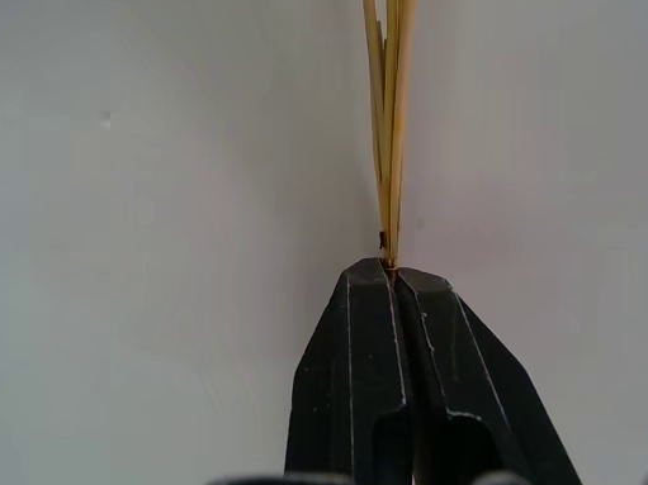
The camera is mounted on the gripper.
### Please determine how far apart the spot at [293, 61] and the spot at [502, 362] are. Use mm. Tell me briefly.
About 79 mm.

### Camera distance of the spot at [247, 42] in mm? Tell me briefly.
It's 111 mm away.

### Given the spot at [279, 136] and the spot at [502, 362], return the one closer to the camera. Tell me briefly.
The spot at [502, 362] is closer to the camera.

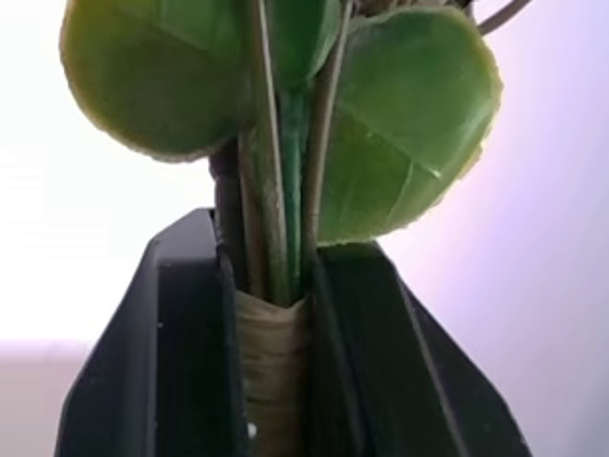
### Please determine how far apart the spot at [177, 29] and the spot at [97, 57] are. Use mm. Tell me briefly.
About 9 mm.

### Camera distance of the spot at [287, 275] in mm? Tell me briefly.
It's 81 mm away.

